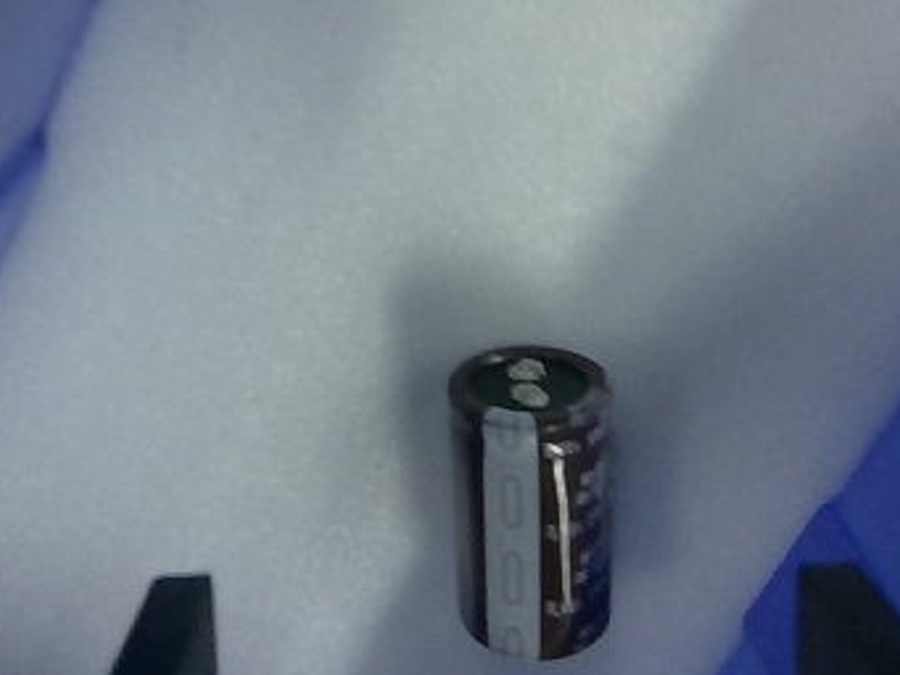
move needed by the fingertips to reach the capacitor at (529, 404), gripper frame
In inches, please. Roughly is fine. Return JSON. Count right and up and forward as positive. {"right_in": 0, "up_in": 0, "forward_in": 3}
